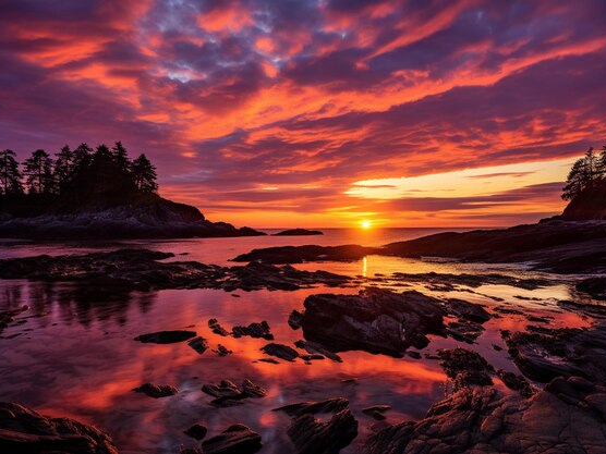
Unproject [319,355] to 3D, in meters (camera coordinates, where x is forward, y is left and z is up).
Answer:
(12.88, -0.66, -4.99)

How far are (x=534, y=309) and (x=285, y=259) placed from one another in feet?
119

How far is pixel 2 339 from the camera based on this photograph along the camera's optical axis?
14.3 meters

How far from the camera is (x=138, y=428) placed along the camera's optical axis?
7.97 m

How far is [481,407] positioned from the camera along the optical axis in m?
6.74

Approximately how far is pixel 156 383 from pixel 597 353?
14.2m

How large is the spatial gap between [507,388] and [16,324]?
21239 mm

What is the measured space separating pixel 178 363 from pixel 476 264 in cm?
4299

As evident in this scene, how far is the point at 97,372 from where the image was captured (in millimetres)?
11167

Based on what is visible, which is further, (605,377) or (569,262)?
(569,262)

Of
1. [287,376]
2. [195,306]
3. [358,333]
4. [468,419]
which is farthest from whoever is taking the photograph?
[195,306]

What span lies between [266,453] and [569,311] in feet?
65.1

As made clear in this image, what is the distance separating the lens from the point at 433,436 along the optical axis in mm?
6102

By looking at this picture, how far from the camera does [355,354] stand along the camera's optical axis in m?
13.2

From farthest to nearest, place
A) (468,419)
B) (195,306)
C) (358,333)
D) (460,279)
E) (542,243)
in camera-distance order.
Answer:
1. (542,243)
2. (460,279)
3. (195,306)
4. (358,333)
5. (468,419)

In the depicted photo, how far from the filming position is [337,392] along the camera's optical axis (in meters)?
9.88

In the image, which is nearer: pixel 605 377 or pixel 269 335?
pixel 605 377

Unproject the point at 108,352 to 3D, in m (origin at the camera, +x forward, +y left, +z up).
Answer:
(13.10, 7.60, -4.91)

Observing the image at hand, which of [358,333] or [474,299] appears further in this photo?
[474,299]

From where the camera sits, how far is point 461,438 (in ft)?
19.4

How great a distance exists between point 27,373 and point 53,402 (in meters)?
2.68

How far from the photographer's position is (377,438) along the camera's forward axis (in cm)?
688

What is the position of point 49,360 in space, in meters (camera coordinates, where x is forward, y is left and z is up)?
(12.08, 9.11, -4.83)
